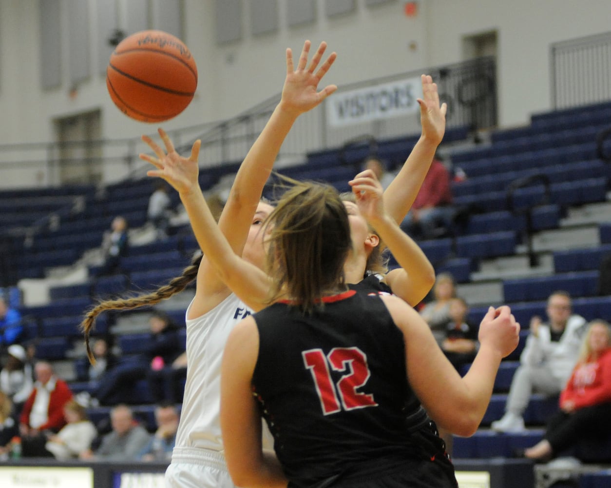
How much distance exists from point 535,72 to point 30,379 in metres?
10.2

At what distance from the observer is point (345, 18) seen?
101 ft

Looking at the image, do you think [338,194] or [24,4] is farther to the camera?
[24,4]

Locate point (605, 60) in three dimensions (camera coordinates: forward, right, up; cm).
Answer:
(2430, 449, 274)

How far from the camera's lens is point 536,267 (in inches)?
676

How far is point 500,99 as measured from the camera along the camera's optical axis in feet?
88.6

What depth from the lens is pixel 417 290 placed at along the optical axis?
4463 millimetres

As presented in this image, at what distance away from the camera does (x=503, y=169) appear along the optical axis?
20.6 m

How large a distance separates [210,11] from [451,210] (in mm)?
16425

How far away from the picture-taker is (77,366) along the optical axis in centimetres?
2240

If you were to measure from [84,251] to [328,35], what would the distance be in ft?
21.3

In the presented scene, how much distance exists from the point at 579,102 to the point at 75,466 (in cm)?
1527

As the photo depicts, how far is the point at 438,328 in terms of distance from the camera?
14.7 metres

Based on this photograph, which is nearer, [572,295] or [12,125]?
[572,295]

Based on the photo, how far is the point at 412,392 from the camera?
3.68 meters

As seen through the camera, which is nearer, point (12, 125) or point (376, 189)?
point (376, 189)

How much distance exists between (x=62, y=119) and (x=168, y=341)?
68.3ft

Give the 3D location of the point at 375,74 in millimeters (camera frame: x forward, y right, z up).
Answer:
(29683, 1286, 3083)

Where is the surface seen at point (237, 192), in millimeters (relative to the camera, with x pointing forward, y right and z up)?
(4531, -191, 143)

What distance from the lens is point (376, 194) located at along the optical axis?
402cm

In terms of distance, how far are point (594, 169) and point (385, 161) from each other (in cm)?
547

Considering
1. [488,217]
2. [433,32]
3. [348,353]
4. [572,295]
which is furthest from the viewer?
[433,32]

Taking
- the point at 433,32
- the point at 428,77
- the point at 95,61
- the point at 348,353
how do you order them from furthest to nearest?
the point at 95,61 → the point at 433,32 → the point at 428,77 → the point at 348,353
